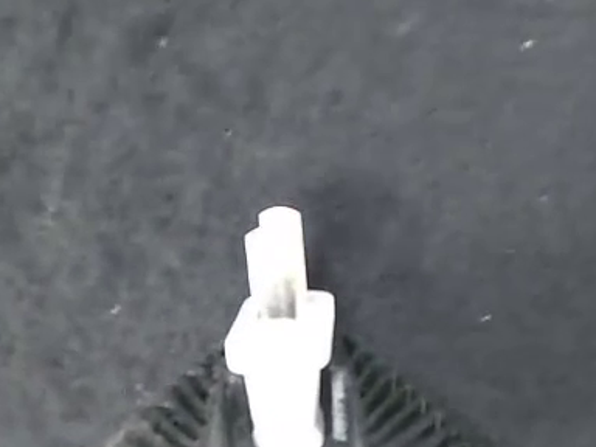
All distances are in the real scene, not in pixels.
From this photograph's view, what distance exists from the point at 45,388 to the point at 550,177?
97 millimetres

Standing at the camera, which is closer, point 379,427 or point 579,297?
point 379,427

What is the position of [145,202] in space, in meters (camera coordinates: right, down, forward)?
(-0.026, -0.003, 0.120)

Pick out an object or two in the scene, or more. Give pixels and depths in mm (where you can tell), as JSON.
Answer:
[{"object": "white two-prong plug", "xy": [284, 419], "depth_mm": 113}, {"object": "prongs", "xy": [275, 253]}]

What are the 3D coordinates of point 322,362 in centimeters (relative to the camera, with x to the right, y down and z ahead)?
(0.4, 2.3, 11.3)

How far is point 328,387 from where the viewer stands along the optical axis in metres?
0.118

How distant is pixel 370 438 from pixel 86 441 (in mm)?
60

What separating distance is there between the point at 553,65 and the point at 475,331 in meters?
0.048

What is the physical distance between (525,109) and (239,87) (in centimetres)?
4.7

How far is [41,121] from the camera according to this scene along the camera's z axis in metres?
0.117

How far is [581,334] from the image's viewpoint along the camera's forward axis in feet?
0.412

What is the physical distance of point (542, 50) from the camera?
0.114 metres

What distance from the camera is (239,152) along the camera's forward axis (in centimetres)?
11.8

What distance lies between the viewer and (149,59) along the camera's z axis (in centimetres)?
11.5

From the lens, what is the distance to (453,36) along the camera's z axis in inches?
4.47

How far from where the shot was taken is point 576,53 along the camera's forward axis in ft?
0.374

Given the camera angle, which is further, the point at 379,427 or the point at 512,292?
the point at 512,292
